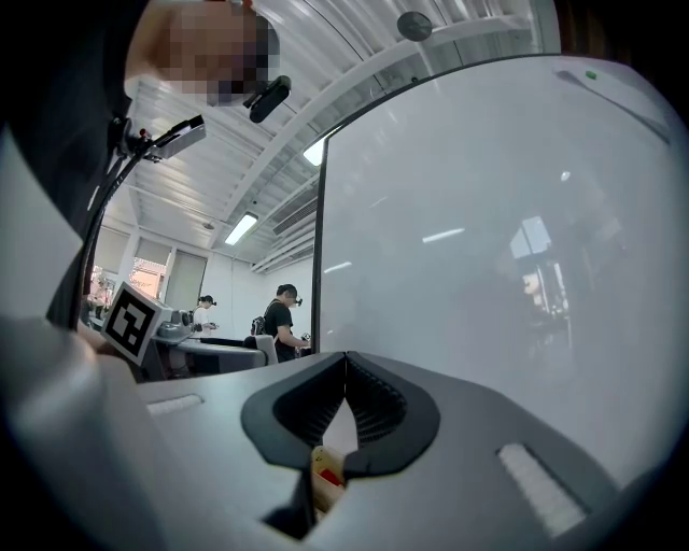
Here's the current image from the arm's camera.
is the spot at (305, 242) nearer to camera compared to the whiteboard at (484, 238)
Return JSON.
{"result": false}
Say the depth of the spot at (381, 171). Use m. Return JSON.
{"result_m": 0.253}
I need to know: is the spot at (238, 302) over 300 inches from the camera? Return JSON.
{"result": false}
